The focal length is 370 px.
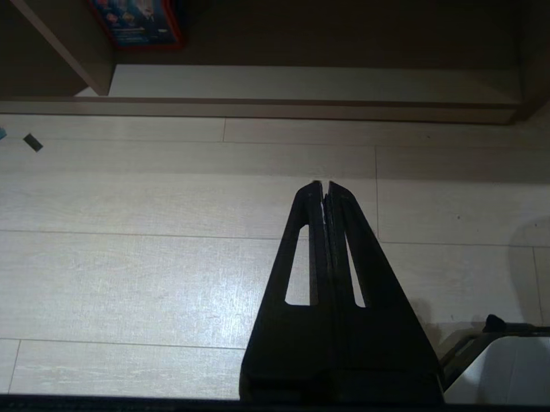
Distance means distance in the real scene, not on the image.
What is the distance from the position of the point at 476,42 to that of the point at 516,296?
18.97 inches

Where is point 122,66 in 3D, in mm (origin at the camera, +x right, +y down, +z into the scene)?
(-295, -271, 738)

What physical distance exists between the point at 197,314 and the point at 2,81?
59.5 cm

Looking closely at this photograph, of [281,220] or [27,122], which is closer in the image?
[281,220]

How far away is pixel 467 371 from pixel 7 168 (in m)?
0.88

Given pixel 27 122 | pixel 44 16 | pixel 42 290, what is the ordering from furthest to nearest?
pixel 27 122 → pixel 42 290 → pixel 44 16

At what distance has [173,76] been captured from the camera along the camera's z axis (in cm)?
72.6

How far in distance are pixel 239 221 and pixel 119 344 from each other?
30.4 cm

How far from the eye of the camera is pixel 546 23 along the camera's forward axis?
0.60m

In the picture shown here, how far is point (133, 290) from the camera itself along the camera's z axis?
2.262 feet

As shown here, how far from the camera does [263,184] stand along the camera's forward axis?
733 millimetres

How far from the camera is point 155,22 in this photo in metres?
0.68

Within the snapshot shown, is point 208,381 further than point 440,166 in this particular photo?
No

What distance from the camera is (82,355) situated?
0.66 m

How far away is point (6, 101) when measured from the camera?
755 mm

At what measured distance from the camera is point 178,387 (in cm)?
63.7

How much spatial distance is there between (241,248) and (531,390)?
1.566ft

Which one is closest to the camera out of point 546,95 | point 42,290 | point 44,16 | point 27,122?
point 44,16

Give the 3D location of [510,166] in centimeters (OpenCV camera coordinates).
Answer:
(46.4, -7.9, 71.0)

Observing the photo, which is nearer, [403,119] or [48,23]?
[48,23]

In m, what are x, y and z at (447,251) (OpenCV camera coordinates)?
(0.321, 0.084, 0.674)

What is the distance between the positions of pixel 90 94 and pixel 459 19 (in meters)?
0.73

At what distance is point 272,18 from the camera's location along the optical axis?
0.74 m
